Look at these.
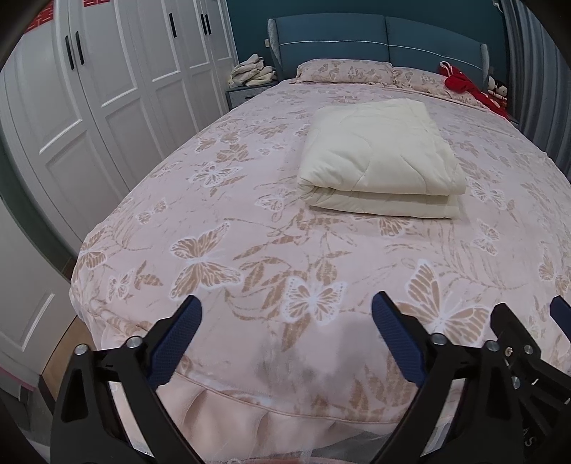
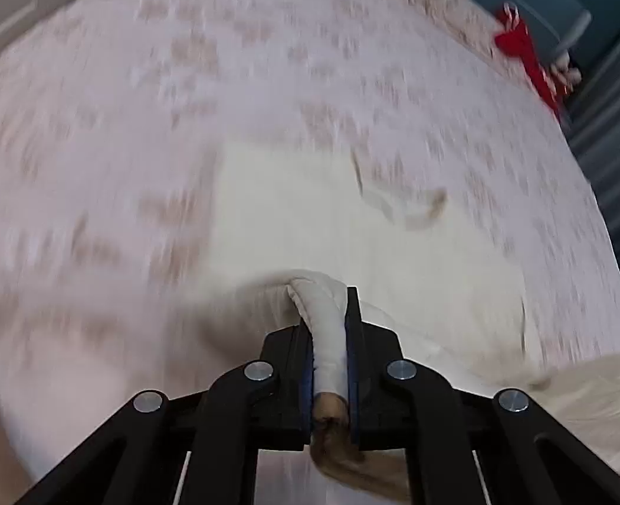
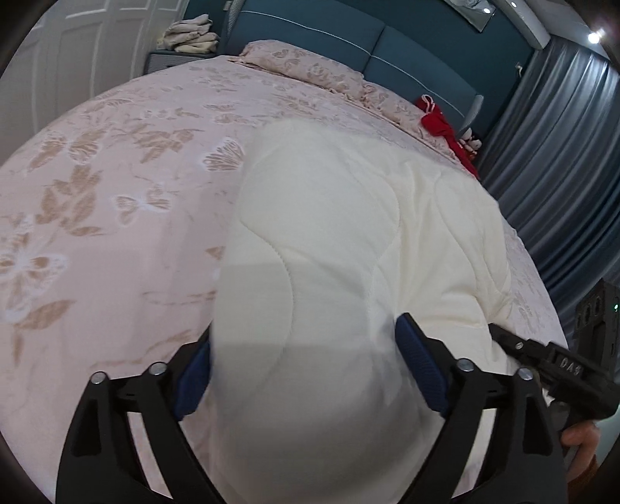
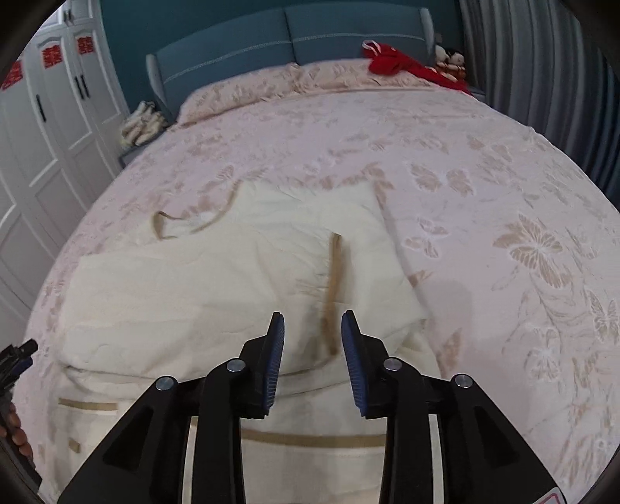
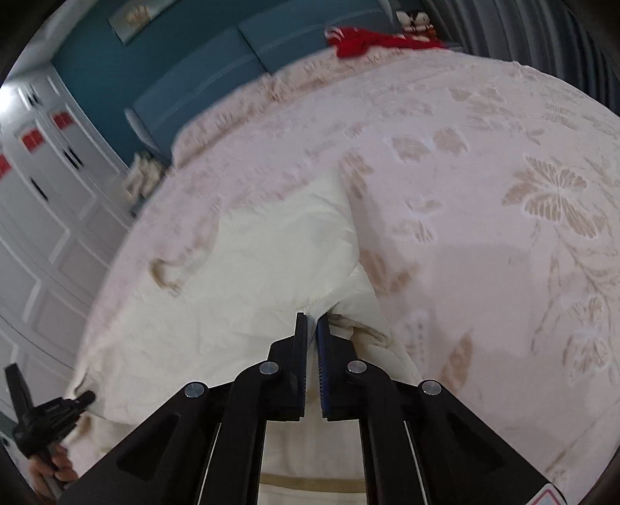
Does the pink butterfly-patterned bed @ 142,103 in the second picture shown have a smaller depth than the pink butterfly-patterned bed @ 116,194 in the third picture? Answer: No
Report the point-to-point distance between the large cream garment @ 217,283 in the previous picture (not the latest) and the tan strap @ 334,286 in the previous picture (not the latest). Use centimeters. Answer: 10.8
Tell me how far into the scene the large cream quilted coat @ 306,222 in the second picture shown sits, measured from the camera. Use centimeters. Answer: 44.0
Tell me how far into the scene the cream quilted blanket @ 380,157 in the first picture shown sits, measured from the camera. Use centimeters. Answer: 26.2
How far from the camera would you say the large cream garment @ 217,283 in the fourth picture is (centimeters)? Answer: 21.3
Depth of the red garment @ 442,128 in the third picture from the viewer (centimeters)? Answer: 114.6
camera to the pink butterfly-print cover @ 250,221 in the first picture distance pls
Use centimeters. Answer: 33.4
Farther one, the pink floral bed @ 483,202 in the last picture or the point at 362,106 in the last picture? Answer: point at 362,106 in the last picture
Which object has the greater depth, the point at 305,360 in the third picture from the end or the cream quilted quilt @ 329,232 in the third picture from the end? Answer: cream quilted quilt @ 329,232 in the third picture from the end
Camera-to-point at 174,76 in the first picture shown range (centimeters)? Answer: 106.9
